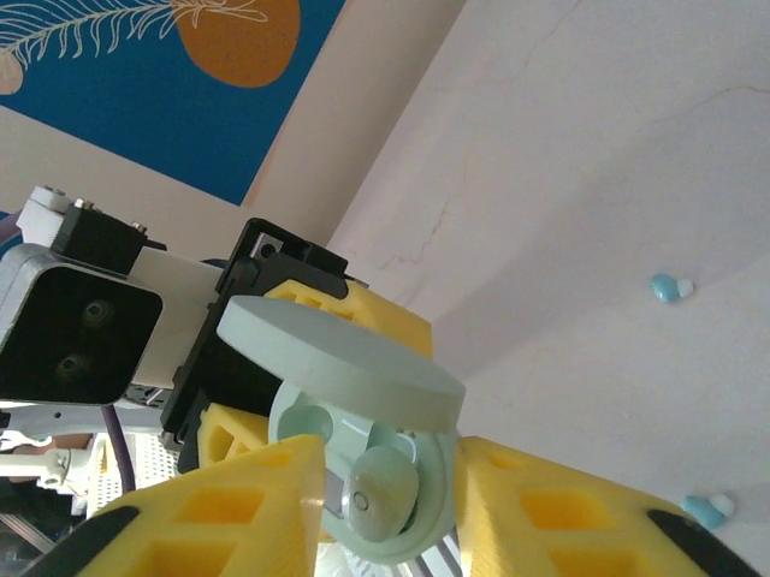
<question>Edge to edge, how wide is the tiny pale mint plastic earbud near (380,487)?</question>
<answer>1.5 centimetres</answer>
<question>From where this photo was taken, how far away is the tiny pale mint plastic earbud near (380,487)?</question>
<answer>9.9 centimetres</answer>
